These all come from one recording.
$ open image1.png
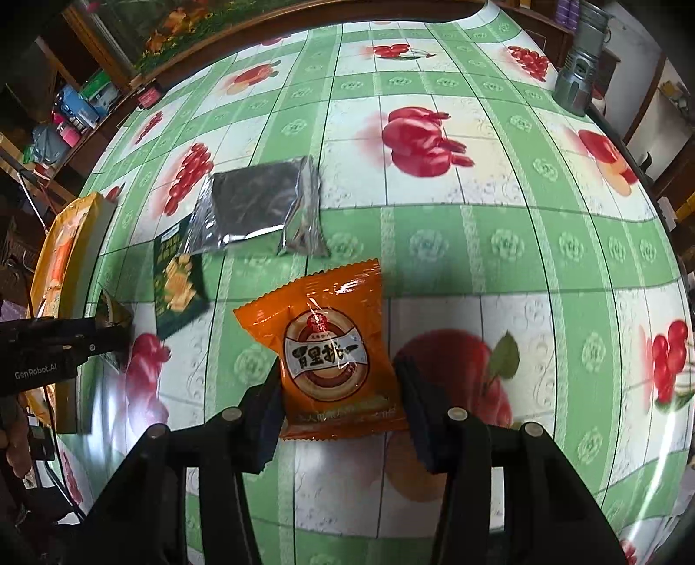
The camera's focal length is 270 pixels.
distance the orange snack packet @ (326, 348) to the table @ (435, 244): 84 millimetres
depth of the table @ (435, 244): 142 millimetres
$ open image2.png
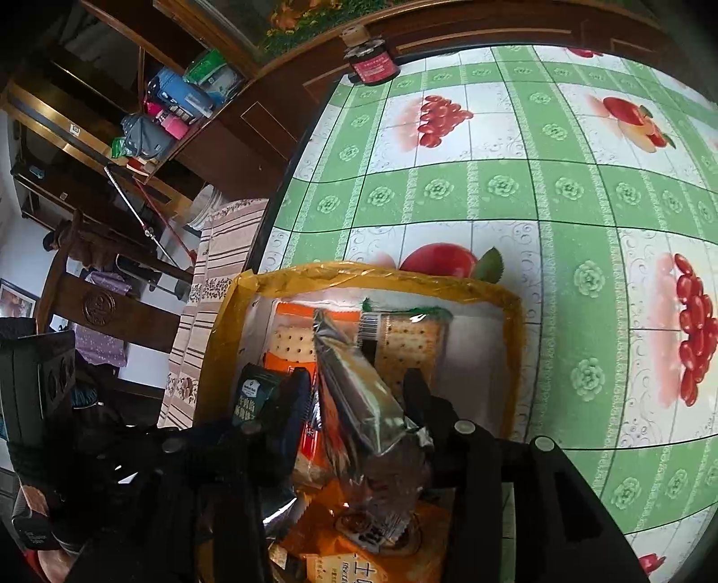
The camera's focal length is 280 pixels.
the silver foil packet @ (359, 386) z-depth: 92 millimetres
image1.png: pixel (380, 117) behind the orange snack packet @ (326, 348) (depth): 79 millimetres
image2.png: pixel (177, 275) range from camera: 706 millimetres
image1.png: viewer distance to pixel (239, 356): 143 millimetres
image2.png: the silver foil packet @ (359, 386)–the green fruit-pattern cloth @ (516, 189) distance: 166 millimetres
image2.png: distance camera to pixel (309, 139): 263 millimetres
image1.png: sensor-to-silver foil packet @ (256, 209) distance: 142 millimetres
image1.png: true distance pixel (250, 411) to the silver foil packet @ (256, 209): 109 millimetres
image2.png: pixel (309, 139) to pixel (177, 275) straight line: 663 millimetres
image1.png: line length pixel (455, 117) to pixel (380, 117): 63 millimetres
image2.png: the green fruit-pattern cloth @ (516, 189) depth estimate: 156 millimetres
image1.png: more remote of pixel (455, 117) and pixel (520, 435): pixel (455, 117)
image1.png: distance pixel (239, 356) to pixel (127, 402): 126 millimetres
